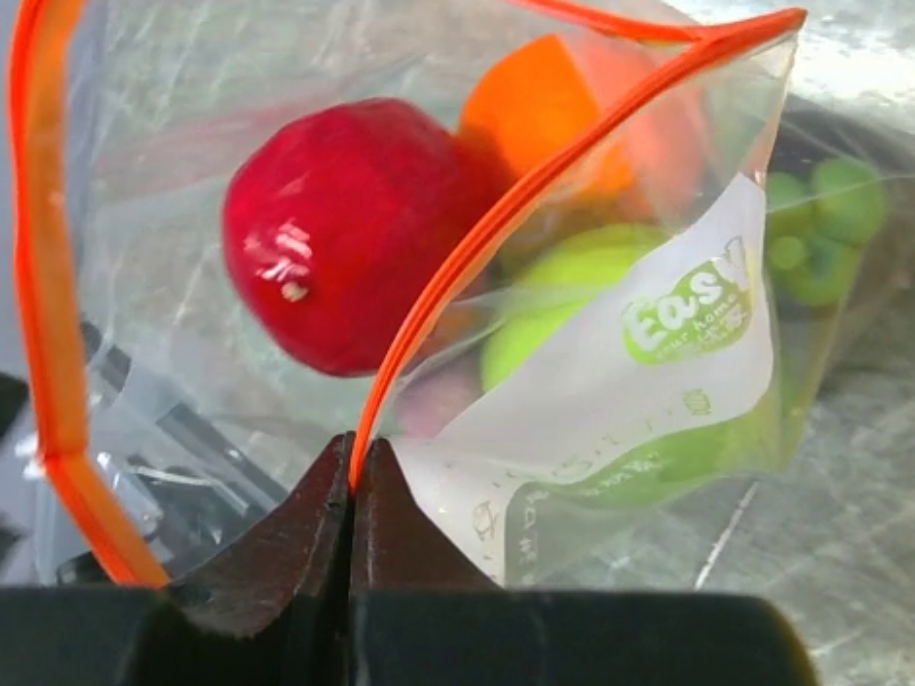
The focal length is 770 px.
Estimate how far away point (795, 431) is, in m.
0.283
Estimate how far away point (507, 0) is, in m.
0.335
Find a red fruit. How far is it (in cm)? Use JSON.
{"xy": [347, 209], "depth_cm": 18.4}
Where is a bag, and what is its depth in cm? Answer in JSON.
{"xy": [435, 203], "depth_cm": 18.8}
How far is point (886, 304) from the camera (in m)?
0.262
